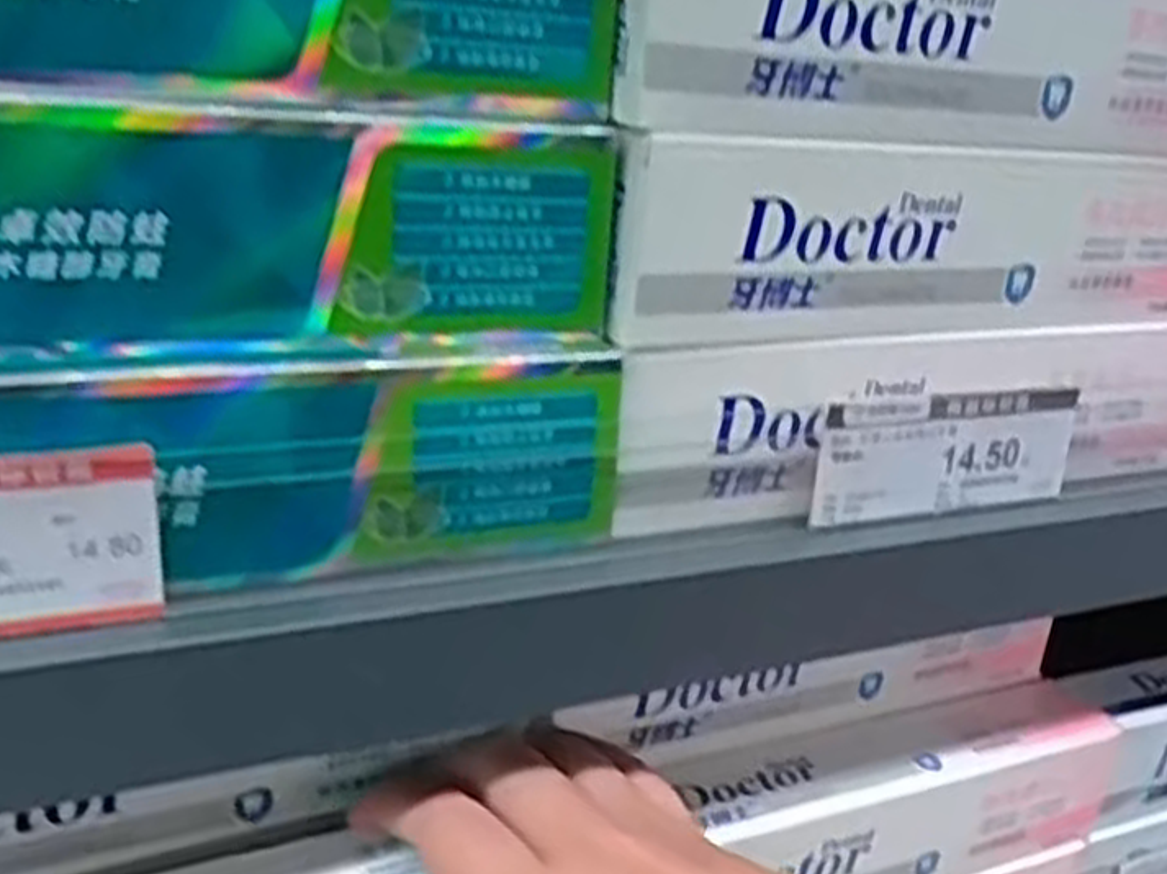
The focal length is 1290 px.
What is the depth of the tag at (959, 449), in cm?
40.9
